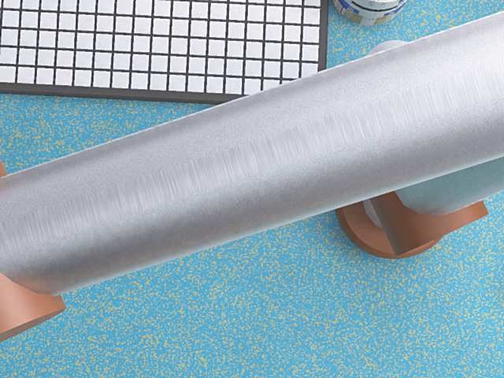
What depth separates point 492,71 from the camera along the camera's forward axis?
1.902ft

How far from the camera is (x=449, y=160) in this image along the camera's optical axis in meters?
0.60

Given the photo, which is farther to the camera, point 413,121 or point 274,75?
point 274,75

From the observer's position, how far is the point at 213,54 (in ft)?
4.02

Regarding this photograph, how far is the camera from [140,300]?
1.22 metres

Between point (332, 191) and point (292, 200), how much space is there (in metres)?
0.02

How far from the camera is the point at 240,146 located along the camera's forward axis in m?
0.60

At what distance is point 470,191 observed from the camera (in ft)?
3.04

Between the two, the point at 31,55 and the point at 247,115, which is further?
the point at 31,55

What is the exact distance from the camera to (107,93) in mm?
1222

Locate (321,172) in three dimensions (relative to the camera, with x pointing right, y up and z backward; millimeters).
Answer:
(34, 8, -597)

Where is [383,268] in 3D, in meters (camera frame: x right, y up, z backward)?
(0.133, -0.081, -1.227)

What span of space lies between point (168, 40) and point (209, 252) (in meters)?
0.22

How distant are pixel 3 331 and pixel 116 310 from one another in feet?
1.97

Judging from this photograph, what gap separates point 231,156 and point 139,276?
2.084 feet

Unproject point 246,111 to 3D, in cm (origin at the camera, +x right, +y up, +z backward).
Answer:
(-0.3, 3.9, -60.9)

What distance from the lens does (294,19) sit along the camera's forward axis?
48.53 inches

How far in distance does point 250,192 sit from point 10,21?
68.8 centimetres

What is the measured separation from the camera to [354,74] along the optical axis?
23.67 inches

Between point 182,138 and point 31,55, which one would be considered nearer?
point 182,138

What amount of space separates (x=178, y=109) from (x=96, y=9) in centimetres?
13.1
